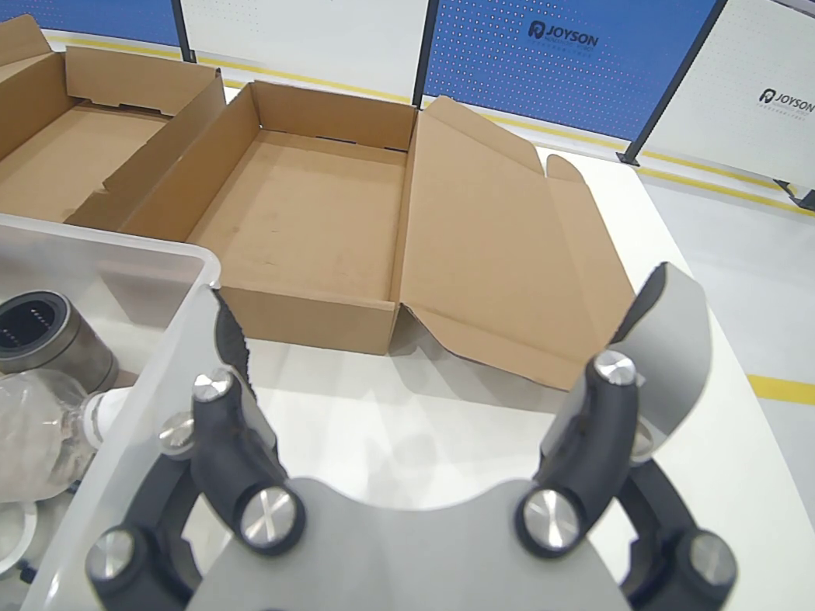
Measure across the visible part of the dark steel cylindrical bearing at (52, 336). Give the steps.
Actual span ≈ 4.3 cm
Endpoints: (45, 367), (62, 295)
Apparent span = √((62 - 45)² + (367 - 295)²) = 74 px
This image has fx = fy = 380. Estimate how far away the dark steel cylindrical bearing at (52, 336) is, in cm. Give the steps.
Depth = focal length · actual span / apparent span = 380 · 4.3 / 74 = 22.1 cm
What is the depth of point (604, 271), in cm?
41.9
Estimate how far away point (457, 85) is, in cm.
228.9
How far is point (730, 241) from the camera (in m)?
1.93
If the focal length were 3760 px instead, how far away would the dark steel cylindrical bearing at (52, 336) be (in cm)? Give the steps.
Depth = focal length · actual span / apparent span = 3760 · 4.3 / 74 = 218.5 cm
